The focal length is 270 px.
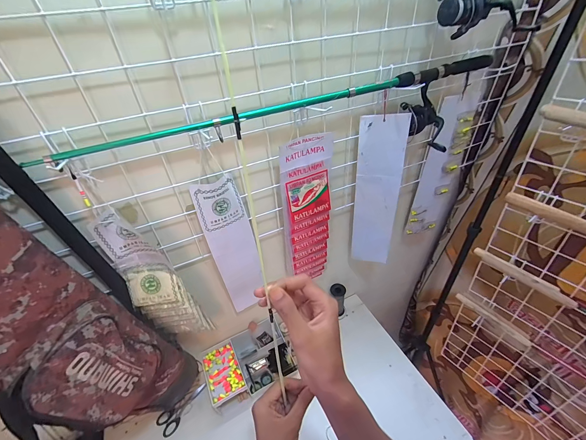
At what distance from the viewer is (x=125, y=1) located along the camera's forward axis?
31.8 centimetres

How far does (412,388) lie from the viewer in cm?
72.7

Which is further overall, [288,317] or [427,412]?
[427,412]

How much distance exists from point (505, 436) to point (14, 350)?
1376 mm

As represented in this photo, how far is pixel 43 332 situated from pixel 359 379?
2.395 ft

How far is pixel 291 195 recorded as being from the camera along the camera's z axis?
21.88 inches

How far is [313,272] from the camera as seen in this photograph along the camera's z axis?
754mm

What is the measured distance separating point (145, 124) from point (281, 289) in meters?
0.31

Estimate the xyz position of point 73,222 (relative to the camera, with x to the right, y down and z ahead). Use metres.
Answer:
(-0.335, 0.004, 0.412)

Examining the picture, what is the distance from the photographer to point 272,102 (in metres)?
0.46

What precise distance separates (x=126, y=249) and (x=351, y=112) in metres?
0.49

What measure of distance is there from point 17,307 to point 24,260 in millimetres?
60

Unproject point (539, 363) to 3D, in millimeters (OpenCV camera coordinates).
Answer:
(683, 399, 746)

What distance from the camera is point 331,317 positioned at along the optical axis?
0.30 metres

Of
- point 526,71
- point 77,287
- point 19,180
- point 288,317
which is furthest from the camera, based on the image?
point 526,71

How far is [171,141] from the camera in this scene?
42.2cm

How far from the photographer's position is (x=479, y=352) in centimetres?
87.4

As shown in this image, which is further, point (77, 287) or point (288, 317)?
point (77, 287)

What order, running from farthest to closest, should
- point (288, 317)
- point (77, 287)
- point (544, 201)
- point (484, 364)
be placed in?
1. point (484, 364)
2. point (544, 201)
3. point (77, 287)
4. point (288, 317)

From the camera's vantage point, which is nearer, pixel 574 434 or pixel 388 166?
pixel 388 166

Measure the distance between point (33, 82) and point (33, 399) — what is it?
41.4 cm

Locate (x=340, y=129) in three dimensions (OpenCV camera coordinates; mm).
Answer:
(99, -190, 565)

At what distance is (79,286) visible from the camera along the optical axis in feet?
1.34
